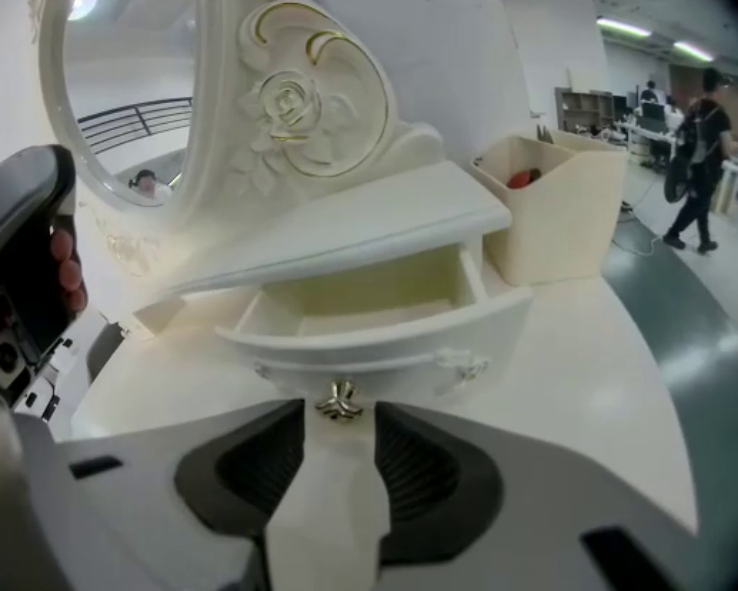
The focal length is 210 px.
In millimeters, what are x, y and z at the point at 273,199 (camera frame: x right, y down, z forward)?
(-113, -117, 232)

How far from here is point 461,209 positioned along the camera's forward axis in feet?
0.340

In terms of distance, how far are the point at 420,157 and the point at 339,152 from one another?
0.079 metres

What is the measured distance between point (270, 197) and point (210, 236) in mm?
139

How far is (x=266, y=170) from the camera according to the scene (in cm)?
20.6

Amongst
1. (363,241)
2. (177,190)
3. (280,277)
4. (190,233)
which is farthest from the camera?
(190,233)

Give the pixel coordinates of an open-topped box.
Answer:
[558, 207]

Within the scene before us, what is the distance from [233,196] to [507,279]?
317 mm

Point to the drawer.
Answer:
(366,309)

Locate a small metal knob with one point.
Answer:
(340,403)

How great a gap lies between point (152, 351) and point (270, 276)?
1.338 feet

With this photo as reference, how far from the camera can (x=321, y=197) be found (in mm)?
225

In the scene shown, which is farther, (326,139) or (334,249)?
(326,139)

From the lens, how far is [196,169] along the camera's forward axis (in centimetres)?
19.1

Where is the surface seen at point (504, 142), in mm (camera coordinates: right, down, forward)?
(146, -159, 183)

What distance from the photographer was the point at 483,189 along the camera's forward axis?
11.6 cm

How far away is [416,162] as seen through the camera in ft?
0.625

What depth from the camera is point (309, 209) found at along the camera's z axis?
0.208 m

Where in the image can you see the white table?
(608, 404)

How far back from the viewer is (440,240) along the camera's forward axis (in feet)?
0.338

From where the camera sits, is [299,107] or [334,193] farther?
[334,193]
